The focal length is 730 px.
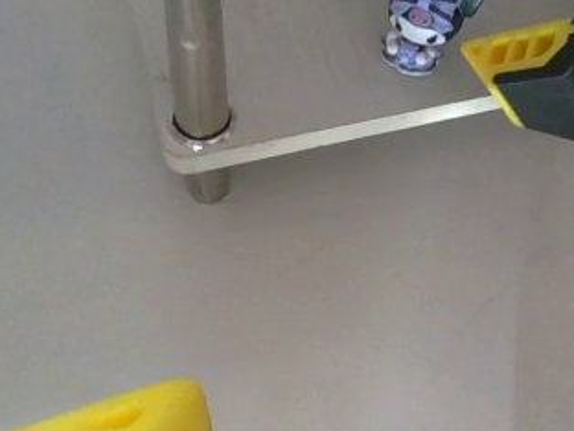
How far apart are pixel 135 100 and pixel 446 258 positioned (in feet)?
0.657

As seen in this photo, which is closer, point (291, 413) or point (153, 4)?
point (291, 413)

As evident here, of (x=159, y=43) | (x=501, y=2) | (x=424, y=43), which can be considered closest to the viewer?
(x=424, y=43)

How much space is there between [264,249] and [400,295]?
76 mm

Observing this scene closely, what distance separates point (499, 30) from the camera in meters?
0.386

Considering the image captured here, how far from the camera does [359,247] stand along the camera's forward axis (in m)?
0.396

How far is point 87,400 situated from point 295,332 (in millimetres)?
100

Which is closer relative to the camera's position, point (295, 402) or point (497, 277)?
point (295, 402)

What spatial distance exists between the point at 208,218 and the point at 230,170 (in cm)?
3.1

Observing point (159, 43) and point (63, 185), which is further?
point (63, 185)

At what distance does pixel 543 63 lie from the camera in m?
0.252

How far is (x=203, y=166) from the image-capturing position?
1.155 feet

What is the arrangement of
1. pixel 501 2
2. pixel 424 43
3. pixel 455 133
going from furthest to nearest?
pixel 455 133, pixel 501 2, pixel 424 43

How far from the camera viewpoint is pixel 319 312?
37.9cm

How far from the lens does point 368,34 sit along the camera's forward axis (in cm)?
37.9

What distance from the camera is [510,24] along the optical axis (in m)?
0.388

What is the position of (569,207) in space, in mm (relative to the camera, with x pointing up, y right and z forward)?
(4, 167, 412)

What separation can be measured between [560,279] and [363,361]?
0.397 feet

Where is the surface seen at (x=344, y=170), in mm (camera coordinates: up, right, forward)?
(26, 34, 417)

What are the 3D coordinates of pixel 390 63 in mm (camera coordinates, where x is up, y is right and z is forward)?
(79, 54, 370)

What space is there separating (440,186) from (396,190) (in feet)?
0.087

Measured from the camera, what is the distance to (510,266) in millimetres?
394

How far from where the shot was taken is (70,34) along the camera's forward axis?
1.483 feet
